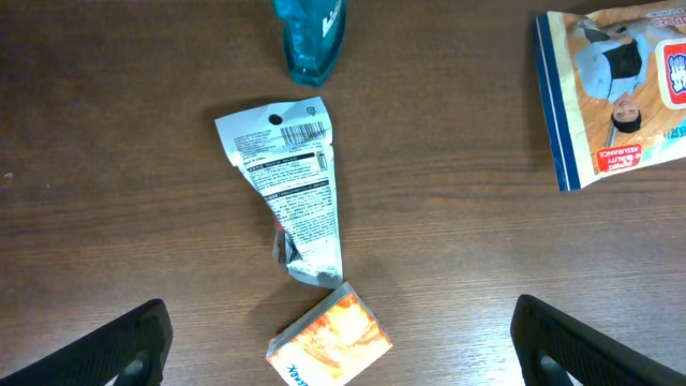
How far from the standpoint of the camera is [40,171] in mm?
249

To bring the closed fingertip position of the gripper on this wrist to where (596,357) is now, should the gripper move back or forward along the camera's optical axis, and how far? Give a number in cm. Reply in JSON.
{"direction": "back", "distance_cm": 3.0}

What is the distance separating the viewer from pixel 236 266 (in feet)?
0.852

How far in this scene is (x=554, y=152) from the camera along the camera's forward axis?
10.06 inches

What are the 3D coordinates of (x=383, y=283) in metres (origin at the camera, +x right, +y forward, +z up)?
(0.030, 0.268, -0.069)

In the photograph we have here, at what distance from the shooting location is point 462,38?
272mm

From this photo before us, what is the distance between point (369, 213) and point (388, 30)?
0.142m

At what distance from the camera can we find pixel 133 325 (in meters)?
0.079

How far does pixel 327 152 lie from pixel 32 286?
9.21 inches

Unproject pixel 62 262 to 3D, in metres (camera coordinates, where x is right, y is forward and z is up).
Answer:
(-0.205, 0.250, -0.050)

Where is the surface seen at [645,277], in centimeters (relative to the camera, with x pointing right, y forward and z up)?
(25.0, 28.5, -6.9)

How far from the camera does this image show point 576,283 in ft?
0.919

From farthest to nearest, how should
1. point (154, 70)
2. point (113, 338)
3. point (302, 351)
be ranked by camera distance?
point (154, 70), point (302, 351), point (113, 338)

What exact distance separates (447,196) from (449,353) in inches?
4.86

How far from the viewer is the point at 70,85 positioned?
0.251 metres

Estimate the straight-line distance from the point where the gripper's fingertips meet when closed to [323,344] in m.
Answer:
0.155

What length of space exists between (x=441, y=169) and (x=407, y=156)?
0.028 meters

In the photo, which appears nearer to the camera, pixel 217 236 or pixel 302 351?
pixel 302 351

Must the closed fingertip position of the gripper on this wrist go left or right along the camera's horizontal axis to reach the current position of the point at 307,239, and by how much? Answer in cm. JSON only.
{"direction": "left", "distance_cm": 2.3}

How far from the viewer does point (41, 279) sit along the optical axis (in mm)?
249

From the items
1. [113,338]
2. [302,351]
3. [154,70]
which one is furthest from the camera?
[154,70]

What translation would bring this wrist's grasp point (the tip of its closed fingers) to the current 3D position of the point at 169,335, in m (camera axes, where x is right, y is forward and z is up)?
(-0.047, 0.001, -0.006)

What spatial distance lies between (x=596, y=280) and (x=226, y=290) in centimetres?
29.5

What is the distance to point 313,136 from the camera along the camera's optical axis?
24.8 centimetres

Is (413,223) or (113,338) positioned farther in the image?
(413,223)

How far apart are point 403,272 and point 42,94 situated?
0.296 metres

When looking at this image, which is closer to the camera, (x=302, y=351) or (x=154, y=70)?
(x=302, y=351)
